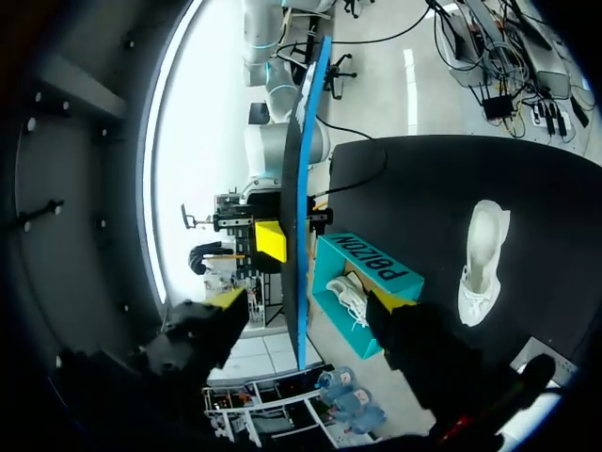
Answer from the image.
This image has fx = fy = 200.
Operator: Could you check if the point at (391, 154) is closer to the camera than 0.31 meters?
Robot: Nope
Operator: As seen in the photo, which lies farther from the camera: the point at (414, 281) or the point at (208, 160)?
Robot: The point at (208, 160)
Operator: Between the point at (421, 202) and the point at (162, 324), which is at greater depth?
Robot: The point at (162, 324)
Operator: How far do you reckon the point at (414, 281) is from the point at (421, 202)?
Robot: Around 0.22 meters
